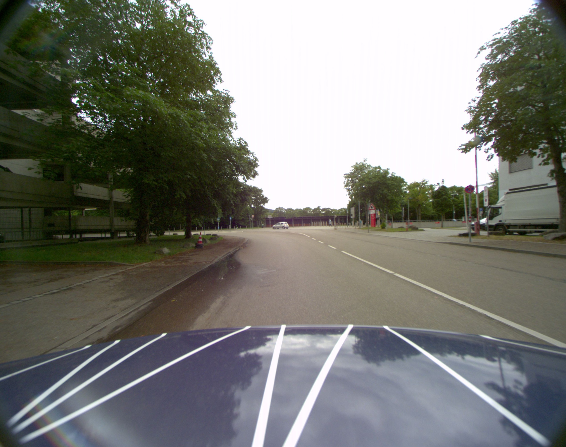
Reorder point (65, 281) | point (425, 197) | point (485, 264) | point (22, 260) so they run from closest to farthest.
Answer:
point (65, 281) → point (485, 264) → point (22, 260) → point (425, 197)

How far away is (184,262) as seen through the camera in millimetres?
8782

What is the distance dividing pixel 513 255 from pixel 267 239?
16.7m

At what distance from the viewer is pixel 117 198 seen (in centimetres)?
2083

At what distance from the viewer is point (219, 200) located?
17743mm

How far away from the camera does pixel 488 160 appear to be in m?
12.2

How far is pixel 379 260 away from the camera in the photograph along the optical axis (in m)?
7.94

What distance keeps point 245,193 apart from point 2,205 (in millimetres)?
12565

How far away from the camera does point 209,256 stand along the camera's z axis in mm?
10306

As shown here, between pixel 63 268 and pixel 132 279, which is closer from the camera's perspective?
pixel 132 279

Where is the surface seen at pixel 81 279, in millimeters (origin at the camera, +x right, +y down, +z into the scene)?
(-6047, 1601, 5925)

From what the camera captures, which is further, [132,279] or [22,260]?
[22,260]

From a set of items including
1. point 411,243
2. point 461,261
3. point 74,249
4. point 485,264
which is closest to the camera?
point 485,264

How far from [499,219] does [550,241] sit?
30.1ft

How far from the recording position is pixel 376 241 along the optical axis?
14.4 m

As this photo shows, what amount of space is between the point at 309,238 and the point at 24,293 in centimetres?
1649

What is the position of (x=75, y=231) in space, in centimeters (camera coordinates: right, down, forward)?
(-1754, 48, 1671)

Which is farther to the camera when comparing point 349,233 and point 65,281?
point 349,233

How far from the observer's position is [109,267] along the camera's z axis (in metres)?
7.26

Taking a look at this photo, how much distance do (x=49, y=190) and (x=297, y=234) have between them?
20525 mm

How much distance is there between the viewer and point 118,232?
21.1 meters

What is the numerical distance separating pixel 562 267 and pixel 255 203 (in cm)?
5809

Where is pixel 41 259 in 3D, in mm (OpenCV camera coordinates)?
(-9507, 1328, 7777)
